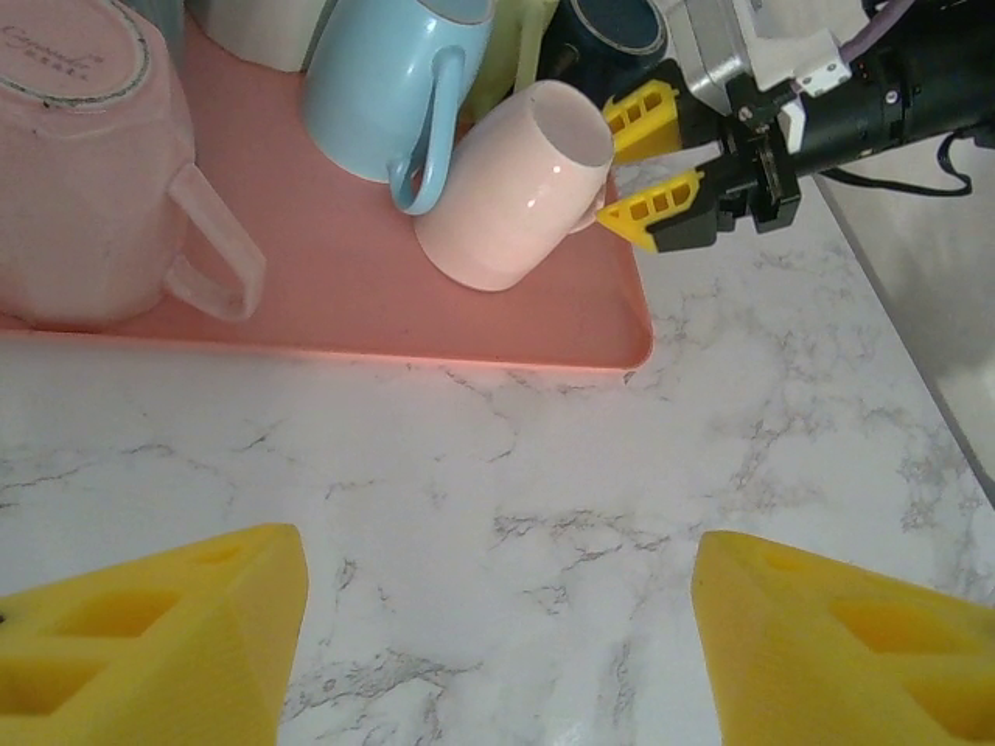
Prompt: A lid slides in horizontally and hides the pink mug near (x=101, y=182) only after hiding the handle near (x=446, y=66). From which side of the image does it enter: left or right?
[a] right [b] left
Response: [a]

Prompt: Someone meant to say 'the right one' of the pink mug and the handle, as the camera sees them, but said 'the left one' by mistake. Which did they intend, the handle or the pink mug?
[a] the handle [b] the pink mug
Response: [a]

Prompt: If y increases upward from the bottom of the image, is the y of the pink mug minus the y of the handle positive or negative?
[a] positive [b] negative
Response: [b]

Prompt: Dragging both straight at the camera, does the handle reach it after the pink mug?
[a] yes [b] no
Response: [a]

